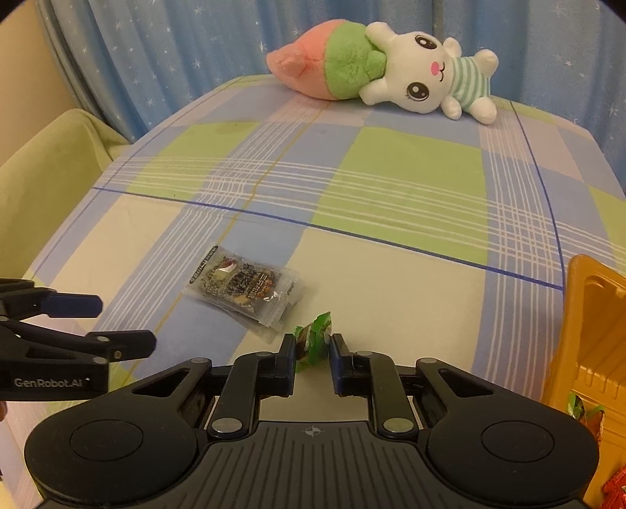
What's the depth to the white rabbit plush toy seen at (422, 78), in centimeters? About 28.9 cm
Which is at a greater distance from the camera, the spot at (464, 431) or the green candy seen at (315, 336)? The green candy seen at (315, 336)
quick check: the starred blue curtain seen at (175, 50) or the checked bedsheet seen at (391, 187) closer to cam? The checked bedsheet
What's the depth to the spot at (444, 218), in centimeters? About 22.4 cm
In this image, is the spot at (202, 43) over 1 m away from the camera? No
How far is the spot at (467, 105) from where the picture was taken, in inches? About 12.2 in
